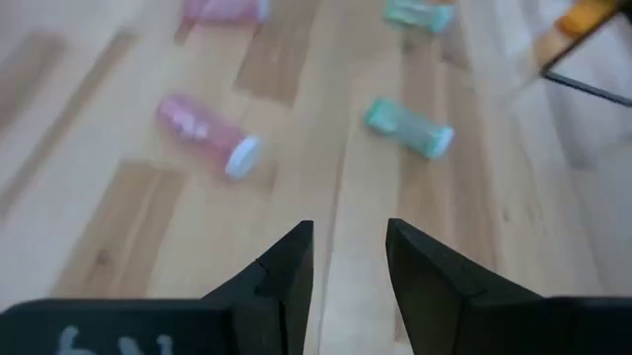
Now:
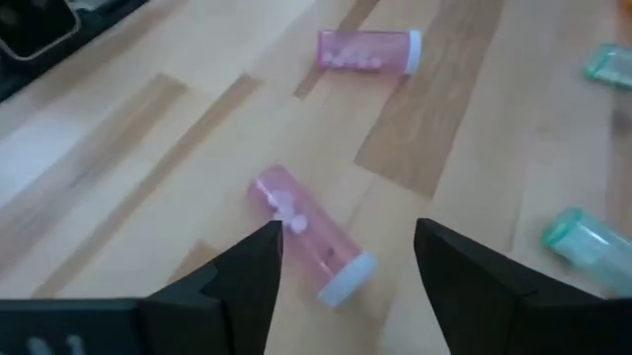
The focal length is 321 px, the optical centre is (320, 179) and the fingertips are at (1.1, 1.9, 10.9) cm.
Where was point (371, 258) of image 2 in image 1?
[257, 137]
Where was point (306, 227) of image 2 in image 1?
[206, 135]
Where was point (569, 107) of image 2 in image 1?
[375, 39]
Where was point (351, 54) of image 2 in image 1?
[213, 8]
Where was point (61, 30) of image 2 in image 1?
out of view
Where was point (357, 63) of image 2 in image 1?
[219, 15]
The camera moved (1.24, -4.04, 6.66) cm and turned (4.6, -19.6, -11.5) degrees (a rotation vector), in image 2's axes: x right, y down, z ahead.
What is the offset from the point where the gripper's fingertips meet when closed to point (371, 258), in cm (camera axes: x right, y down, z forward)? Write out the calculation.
Same point in image 1: (257, 137)
Lens distortion: small
Corrected for the turn = (257, 137) rotated by (-4.6, 19.6, 11.5) degrees = (374, 163)
Shift in y = 163 - 258 = -95 px
Pixels from centre = 163 - 179 = -16 px
Depth = (focal length · move down - pixels from centre · move ahead) / shift = (321 · (-4.04) - (-16) · 6.66) / (-95) = (-1296.84 - (-106.56)) / (-95) = -1190.28 / (-95) = 12.5 cm
Right of the camera = (x - centre x) · depth / focal length = (371 - 320) · 12.5 / 321 = 2.0 cm
Down from the camera = (y - centre y) · depth / focal length = (258 - 179) · 12.5 / 321 = 3.1 cm
Offset = (right, down, depth) - fingertips = (2.0, 3.1, 12.5) - (1.1, 1.9, 10.9) = (0.9, 1.2, 1.6) cm
Between the fingers? maybe
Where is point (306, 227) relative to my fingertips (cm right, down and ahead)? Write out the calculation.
Same point in image 1: (206, 135)
Lens distortion: small
Corrected for the turn = (206, 135) rotated by (-4.6, 19.6, 11.5) degrees = (328, 153)
Shift in y = 153 - 227 = -74 px
Pixels from centre = 153 - 179 = -26 px
Depth = (focal length · move down - pixels from centre · move ahead) / shift = (321 · (-4.04) - (-26) · 6.66) / (-74) = (-1296.84 - (-173.16)) / (-74) = -1123.68 / (-74) = 15.2 cm
Right of the camera = (x - centre x) · depth / focal length = (306 - 320) · 15.2 / 321 = -0.7 cm
Down from the camera = (y - centre y) · depth / focal length = (227 - 179) · 15.2 / 321 = 2.3 cm
Offset = (right, down, depth) - fingertips = (-0.7, 2.3, 15.2) - (1.1, 1.9, 10.9) = (-1.8, 0.4, 4.3) cm
Between the fingers? no
